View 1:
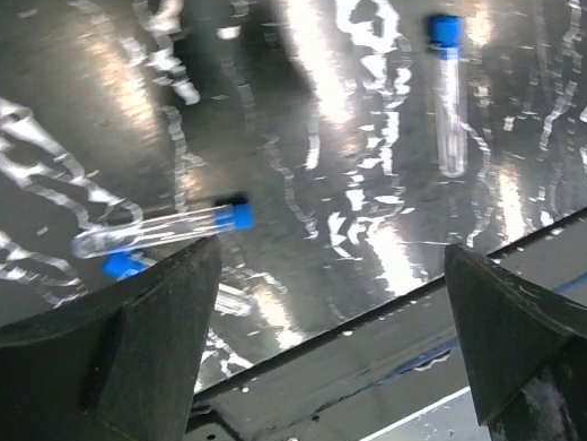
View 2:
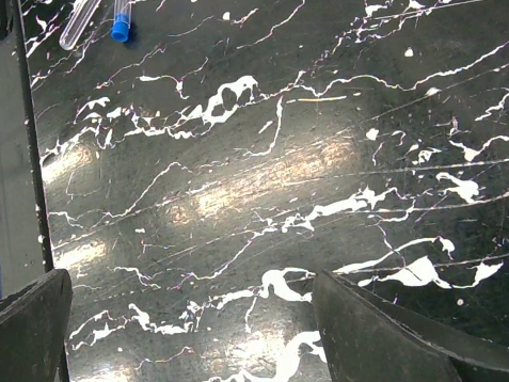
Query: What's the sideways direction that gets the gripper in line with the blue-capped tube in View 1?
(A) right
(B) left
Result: A
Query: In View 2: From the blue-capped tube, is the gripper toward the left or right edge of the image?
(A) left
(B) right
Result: B
